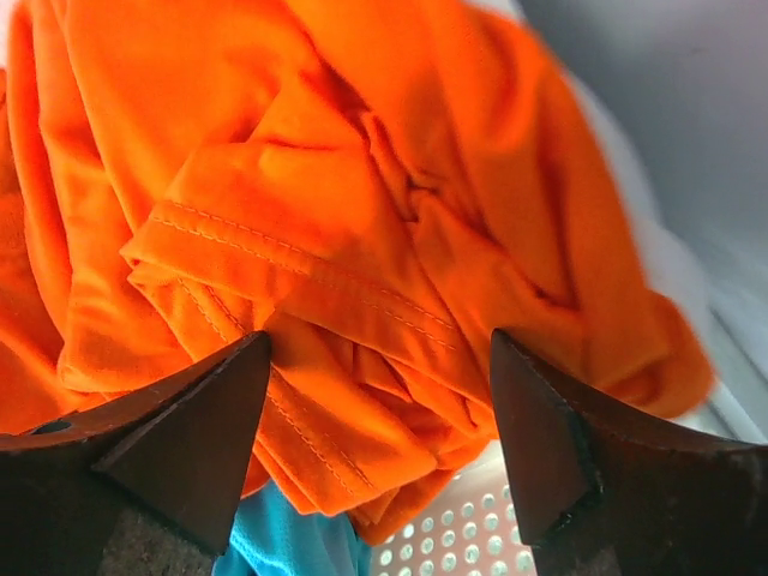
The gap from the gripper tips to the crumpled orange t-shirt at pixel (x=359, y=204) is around 4 cm.
